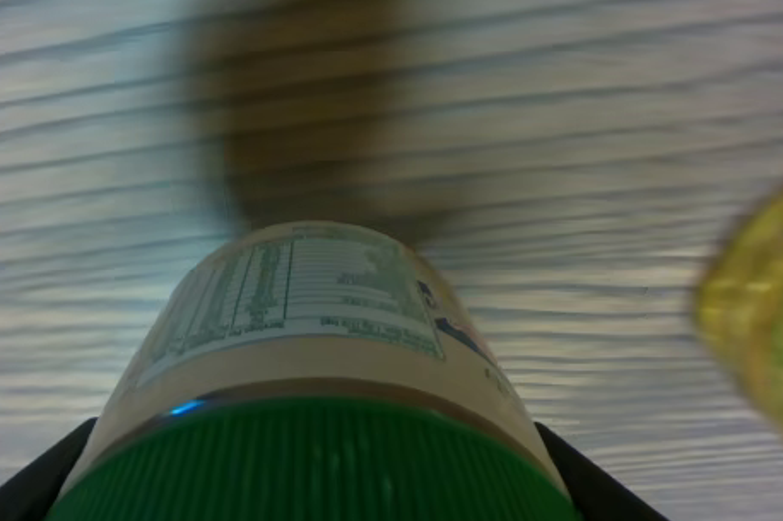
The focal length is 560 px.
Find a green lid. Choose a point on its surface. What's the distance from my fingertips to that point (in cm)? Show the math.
Where the fingertips would meet: at (326, 450), depth ≈ 9.5 cm
Green lid: at (282, 477), depth ≈ 5.0 cm
Forward = object depth - fingertip depth = 5.0 - 9.5 = -4.5 cm
Right of the fingertips ≈ -0.4 cm
Down from the fingertips ≈ -1.4 cm
Total distance = √(forward² + right² + down²) = √((-4.5)² + (-0.4)² + (-1.4)²) = 4.7 cm
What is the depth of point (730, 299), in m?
0.144
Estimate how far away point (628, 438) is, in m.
0.188
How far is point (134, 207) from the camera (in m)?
0.139
